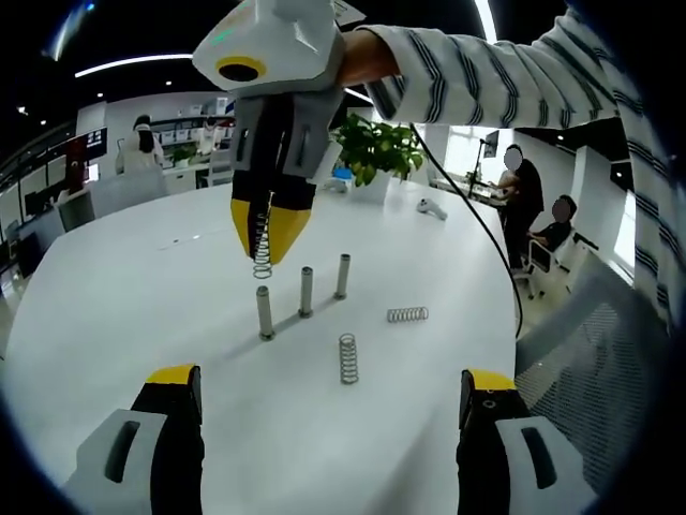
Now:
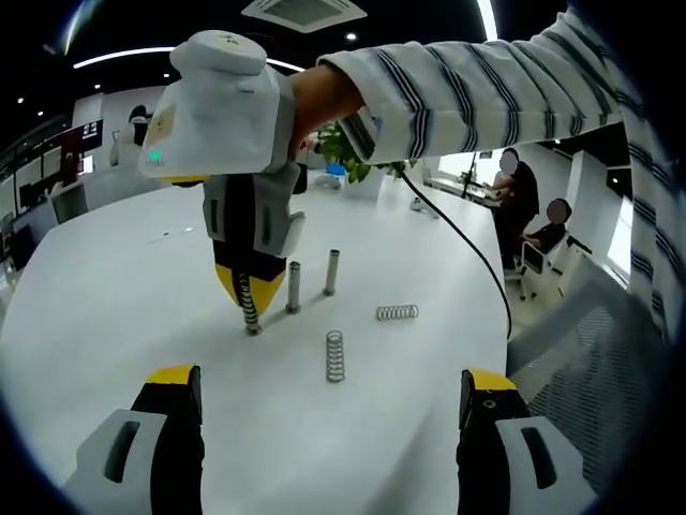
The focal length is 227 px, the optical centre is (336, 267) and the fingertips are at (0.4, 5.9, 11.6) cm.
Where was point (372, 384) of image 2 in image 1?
[383, 385]
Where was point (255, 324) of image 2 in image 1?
[269, 329]
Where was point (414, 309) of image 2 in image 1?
[424, 311]
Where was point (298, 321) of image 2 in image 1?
[310, 325]
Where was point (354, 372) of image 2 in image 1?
[366, 374]
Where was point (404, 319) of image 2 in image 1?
[415, 320]
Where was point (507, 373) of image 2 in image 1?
[516, 372]
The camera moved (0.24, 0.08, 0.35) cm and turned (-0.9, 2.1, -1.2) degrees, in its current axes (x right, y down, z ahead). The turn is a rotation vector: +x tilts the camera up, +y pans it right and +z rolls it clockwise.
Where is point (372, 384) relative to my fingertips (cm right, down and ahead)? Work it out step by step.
In image 1: (383, 385)
Lens distortion: too large to triangulate
Depth by eye ≈ 17.7 cm
Right of the camera ≈ 3.1 cm
Down from the camera ≈ 10.2 cm
From the fingertips = (right, down, depth) - fingertips = (3.1, 10.2, 17.7) - (0.4, 5.9, 11.6) = (2.7, 4.3, 6.1) cm
Is that point where the fingertips would close? no
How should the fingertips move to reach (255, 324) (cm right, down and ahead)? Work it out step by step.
In image 1: (269, 329)
Lens distortion: small
Corrected for the turn = (269, 329) rotated by (0.9, -2.1, 1.2) degrees = (259, 324)
Disparity in x = 259 - 255 = 4 px, too small to triangulate
Depth by eye ≈ 20.3 cm
Right of the camera ≈ -7.8 cm
Down from the camera ≈ 5.5 cm
From the fingertips = (right, down, depth) - fingertips = (-7.8, 5.5, 20.3) - (0.4, 5.9, 11.6) = (-8.2, -0.4, 8.7) cm
Is that point where the fingertips would close? no
